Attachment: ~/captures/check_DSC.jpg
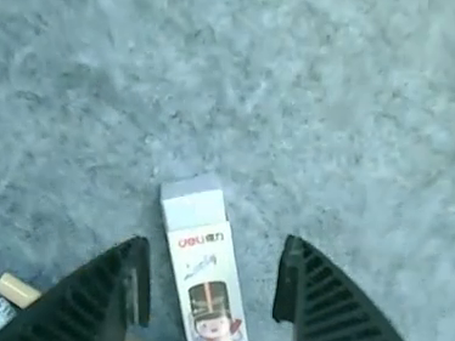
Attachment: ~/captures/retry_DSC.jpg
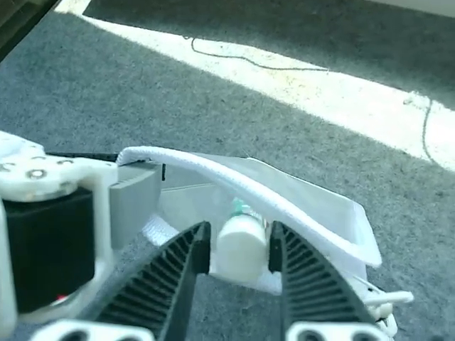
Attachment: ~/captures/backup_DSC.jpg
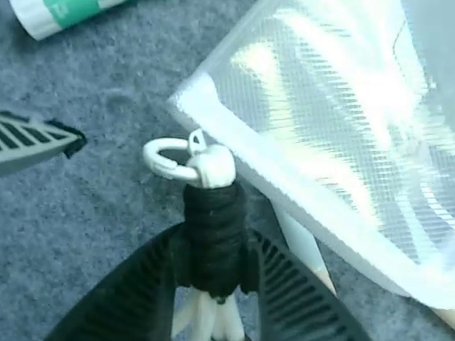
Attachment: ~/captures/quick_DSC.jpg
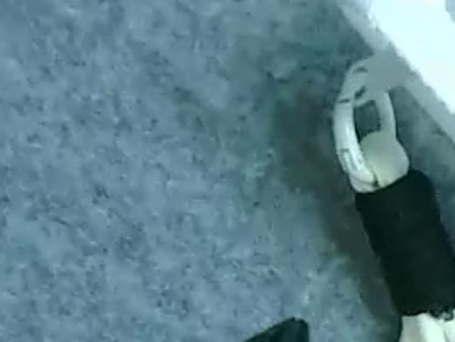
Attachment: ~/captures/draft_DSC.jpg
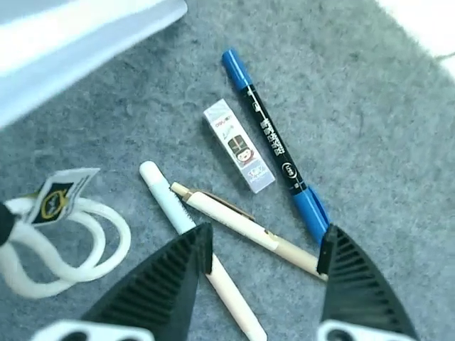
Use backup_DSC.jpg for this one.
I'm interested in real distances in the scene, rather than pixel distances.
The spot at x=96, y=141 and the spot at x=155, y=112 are 29 mm apart.
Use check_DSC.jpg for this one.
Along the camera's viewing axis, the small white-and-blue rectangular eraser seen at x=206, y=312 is 144 mm out.
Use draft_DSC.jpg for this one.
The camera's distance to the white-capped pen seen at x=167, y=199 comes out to 202 mm.
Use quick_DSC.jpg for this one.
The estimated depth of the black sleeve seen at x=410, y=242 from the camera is 160 mm.
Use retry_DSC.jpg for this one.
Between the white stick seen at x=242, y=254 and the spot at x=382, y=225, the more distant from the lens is the spot at x=382, y=225.
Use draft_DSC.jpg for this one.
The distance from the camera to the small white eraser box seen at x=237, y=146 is 198 mm.
